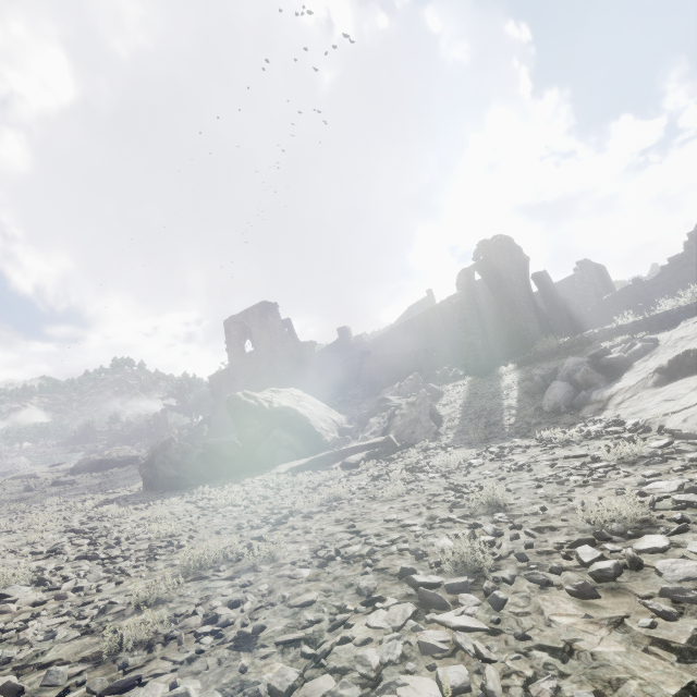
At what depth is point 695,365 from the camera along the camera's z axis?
5059mm

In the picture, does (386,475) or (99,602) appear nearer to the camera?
(99,602)

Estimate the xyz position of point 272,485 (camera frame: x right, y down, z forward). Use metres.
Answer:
(-1.86, 3.36, 8.57)

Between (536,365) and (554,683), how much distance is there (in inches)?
542

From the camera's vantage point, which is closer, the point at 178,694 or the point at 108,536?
the point at 178,694

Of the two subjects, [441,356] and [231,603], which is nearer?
[231,603]

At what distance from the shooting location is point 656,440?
385 cm

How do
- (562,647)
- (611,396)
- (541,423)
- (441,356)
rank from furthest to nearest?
(441,356) → (541,423) → (611,396) → (562,647)

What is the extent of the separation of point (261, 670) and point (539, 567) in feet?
4.83

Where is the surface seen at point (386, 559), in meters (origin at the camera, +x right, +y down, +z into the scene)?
(0.26, 1.48, 2.45)

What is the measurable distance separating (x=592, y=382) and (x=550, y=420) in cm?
157

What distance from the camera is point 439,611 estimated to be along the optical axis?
5.47 feet

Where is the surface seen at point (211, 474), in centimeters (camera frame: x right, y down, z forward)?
(-518, 477, 1320)

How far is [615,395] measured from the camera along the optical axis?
6332 millimetres

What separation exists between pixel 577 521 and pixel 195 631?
8.11 ft

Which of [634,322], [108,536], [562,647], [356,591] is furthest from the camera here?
[634,322]

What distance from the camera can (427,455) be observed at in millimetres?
7551

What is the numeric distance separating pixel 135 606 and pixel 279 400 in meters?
13.4

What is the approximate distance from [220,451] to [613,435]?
12709 millimetres

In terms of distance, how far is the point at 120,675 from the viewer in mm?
1607

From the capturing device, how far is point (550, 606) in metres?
1.54

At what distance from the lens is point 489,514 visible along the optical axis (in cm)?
294

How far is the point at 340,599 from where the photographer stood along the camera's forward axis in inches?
77.9
